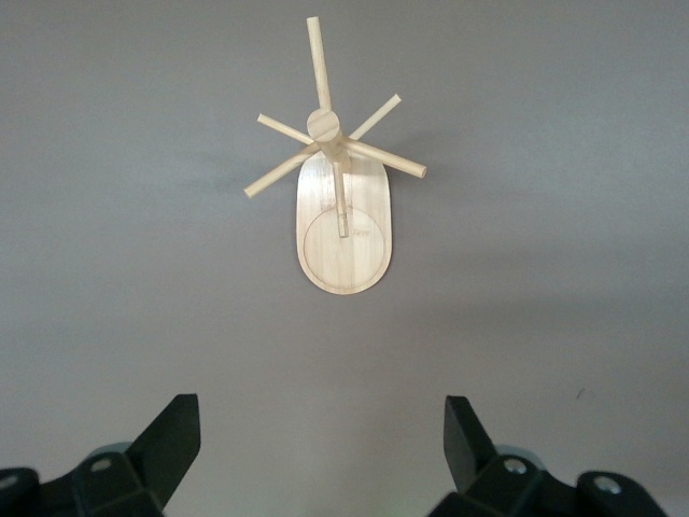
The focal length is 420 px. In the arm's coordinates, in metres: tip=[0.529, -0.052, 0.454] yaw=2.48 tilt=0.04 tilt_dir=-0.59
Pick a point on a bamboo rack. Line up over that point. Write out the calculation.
Bamboo rack: at (341, 187)
Going straight down, the gripper lands at: (353, 277)
Offset right in the picture: about -0.006 m
Offset up in the picture: about 0.117 m
Picture right, in the arm's axes = (cos(yaw), sin(yaw)) = (cos(2.48), sin(2.48)) = (-0.789, 0.614)
Picture up, in the arm's axes = (-sin(yaw), cos(yaw)) = (-0.614, -0.789)
Move = offset right * picture right + offset up * picture up = -0.006 * (-0.789, 0.614) + 0.117 * (-0.614, -0.789) = (-0.067, -0.096) m
Goal = tip + move = (0.529, -0.052) + (-0.067, -0.096) = (0.462, -0.148) m
Length of the move = sqrt((-0.067)^2 + (-0.096)^2) = 0.117 m
Already lined up (within 0.02 m)? 0.117 >= 0.02, so no
